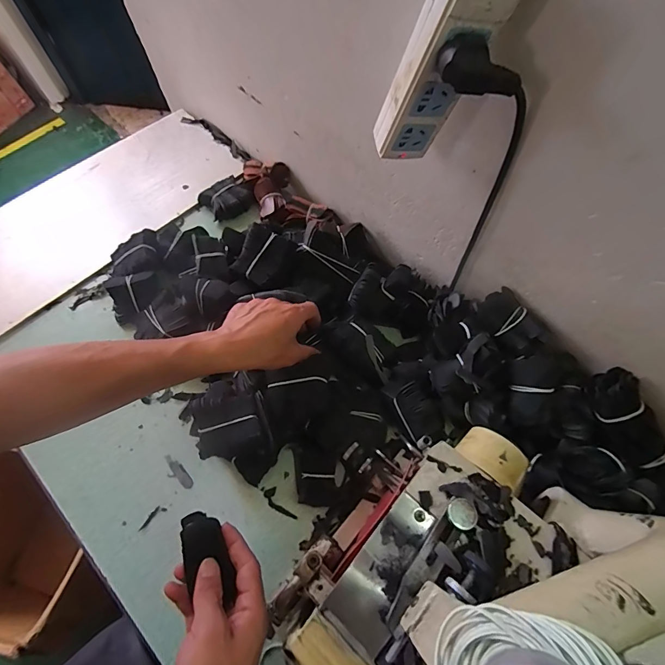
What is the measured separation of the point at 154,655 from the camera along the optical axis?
39.8 cm

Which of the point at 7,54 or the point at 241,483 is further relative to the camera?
the point at 7,54

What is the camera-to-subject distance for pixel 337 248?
0.560 meters

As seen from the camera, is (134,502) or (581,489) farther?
(134,502)

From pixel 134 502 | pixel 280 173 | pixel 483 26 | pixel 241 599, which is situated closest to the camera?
pixel 483 26

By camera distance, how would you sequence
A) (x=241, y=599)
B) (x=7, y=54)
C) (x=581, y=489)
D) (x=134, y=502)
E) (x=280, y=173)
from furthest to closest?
(x=7, y=54) → (x=280, y=173) → (x=134, y=502) → (x=581, y=489) → (x=241, y=599)

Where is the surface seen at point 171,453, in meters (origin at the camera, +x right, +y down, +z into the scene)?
(-0.203, 0.152, 0.482)

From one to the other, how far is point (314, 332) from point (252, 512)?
0.234 metres

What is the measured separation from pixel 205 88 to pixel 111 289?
0.421 meters

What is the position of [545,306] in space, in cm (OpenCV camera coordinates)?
(24.7, -3.0, 44.6)

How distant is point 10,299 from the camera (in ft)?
1.881

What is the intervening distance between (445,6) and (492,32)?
44 millimetres

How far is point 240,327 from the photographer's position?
0.397m

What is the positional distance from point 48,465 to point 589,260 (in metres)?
0.647

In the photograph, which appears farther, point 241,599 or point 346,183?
point 346,183

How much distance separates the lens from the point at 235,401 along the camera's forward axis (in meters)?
0.454

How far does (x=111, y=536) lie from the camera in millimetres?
443

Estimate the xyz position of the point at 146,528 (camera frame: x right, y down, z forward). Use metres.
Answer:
(-0.217, 0.228, 0.447)

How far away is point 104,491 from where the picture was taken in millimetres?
463

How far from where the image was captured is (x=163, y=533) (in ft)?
1.458

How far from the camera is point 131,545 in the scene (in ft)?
1.441

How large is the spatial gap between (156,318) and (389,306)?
0.327 m

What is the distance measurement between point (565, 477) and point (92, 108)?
8.094 ft
